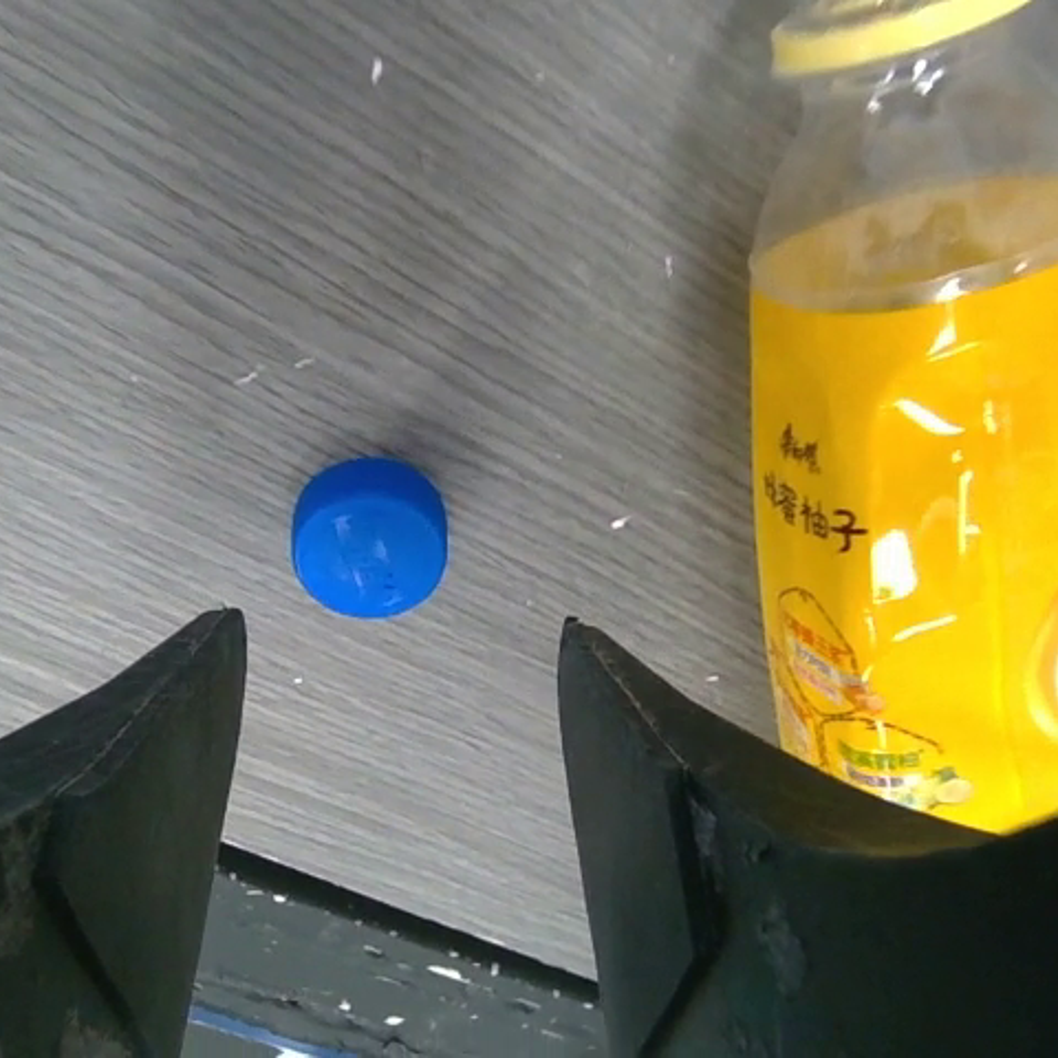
Which vertical edge of the frame is not the closest one to the yellow bottle near (984,585), right or left?
=> left
Suppose a camera move to centre the yellow bottle near (984,585) is too small. Which side of centre will the yellow bottle near (984,585) still be on, right or left?
=> right
